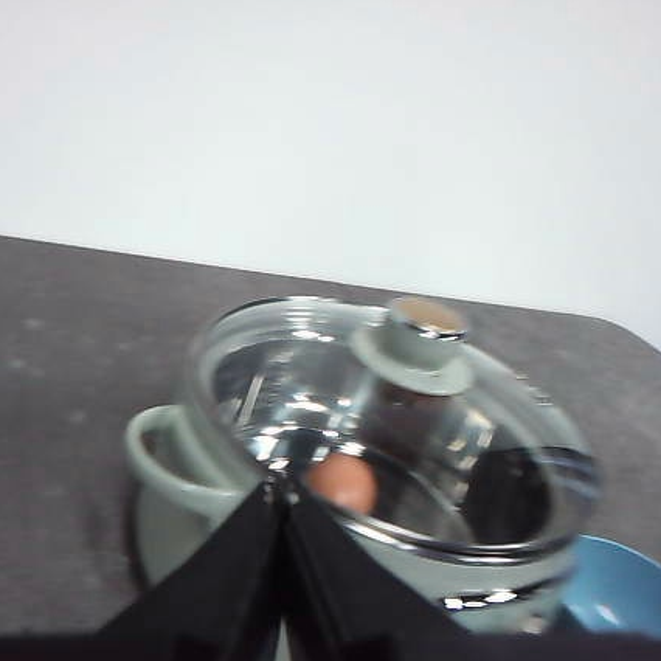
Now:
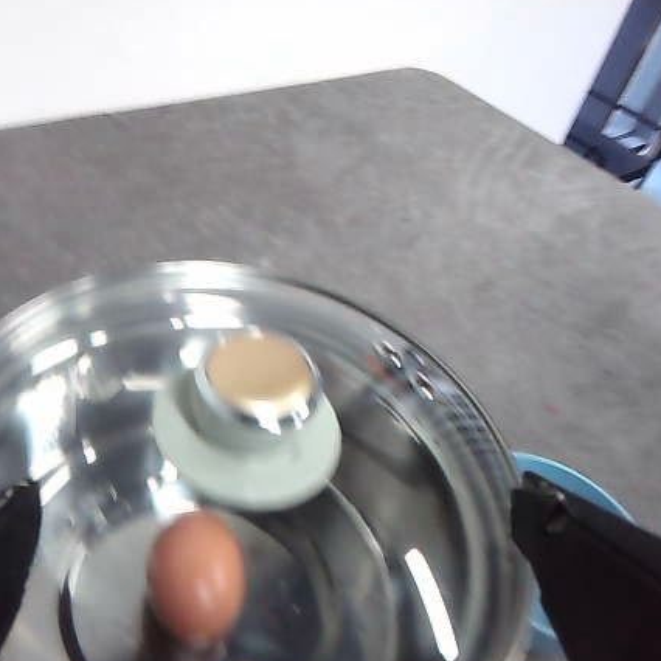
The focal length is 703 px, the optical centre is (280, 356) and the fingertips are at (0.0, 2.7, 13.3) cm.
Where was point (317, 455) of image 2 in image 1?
[452, 381]
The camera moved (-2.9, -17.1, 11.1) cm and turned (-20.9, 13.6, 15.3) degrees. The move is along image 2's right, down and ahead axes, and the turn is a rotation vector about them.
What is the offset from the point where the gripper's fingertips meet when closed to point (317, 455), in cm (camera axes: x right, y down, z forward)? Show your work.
Match in image 1: (452, 381)
Lens distortion: small
Without the rotation = (452, 381) rotated by (20.9, -13.6, -15.3) degrees = (252, 94)
Disparity in y = 94 - 455 = -361 px
Pixels from centre = 94 - 356 = -262 px
Depth = (focal length * move down - pixels from centre * move ahead) / disparity = (703 * (-17.1) - (-262) * 11.1) / (-361) = (-12021.3 - (-2908.2)) / (-361) = -9113.1 / (-361) = 25.2 cm
Right of the camera = (x - centre x) * depth / focal length = (317 - 280) * 25.2 / 703 = 1.3 cm
Down from the camera = (y - centre y) * depth / focal length = (455 - 356) * 25.2 / 703 = 3.5 cm
From the fingertips = (right, down, depth) - fingertips = (1.3, 3.5, 25.2) - (0.0, 2.7, 13.3) = (1.3, 0.8, 11.9) cm
If I closed now, would that point be between the fingertips? no
